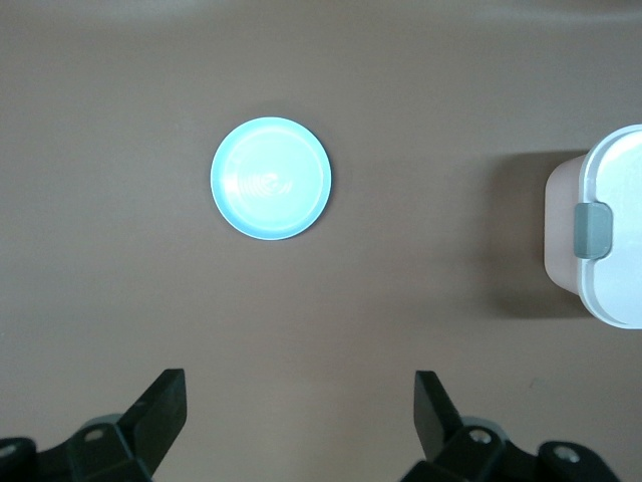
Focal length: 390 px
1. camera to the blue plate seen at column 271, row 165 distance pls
approximately 60.6 cm
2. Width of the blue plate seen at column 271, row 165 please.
approximately 18.6 cm
